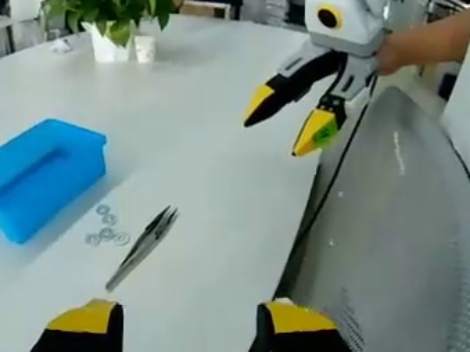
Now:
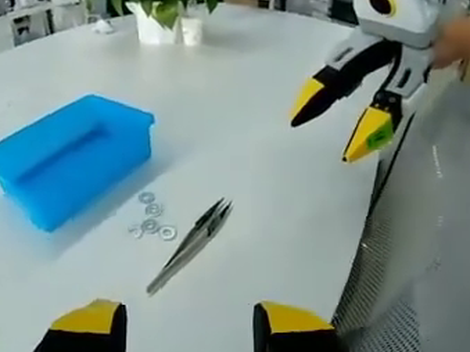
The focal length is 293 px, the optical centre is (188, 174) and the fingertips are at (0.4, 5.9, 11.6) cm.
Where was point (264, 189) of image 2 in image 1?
[207, 195]
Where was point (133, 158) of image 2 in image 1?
[90, 175]
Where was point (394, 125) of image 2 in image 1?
[338, 124]
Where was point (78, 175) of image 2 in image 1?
[42, 193]
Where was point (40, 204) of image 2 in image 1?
[12, 220]
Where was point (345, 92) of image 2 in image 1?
[294, 96]
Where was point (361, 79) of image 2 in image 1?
[309, 85]
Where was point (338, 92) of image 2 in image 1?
[288, 96]
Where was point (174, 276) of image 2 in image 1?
[128, 275]
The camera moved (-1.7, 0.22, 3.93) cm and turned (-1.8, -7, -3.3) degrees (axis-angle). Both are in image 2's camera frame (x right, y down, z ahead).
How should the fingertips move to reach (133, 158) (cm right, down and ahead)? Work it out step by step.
Match in image 1: (90, 175)
Lens distortion: small
Corrected for the turn = (90, 175) rotated by (1.8, 7, 3.3) degrees = (129, 161)
Disparity in x = 129 − 133 = -4 px, too small to triangulate
Depth ≈ 31.6 cm
Right of the camera = (x − centre x) × depth ÷ focal length = (133 − 188) × 31.6 ÷ 293 = -5.9 cm
Down from the camera = (y − centre y) × depth ÷ focal length = (158 − 174) × 31.6 ÷ 293 = -1.7 cm
From the fingertips = (right, down, depth) − fingertips = (-5.9, -1.7, 31.6) − (0.4, 5.9, 11.6) = (-6.3, -7.6, 20.0) cm
Between the fingers? no
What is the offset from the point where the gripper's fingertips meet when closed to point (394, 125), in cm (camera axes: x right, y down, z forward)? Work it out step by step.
Match in image 1: (338, 124)
Lens distortion: too large to triangulate
Depth ≈ 19.3 cm
Right of the camera ≈ 16.7 cm
Down from the camera ≈ -4.0 cm
From the fingertips = (right, down, depth) − fingertips = (16.7, -4.0, 19.3) − (0.4, 5.9, 11.6) = (16.3, -9.9, 7.7) cm
Between the fingers? no
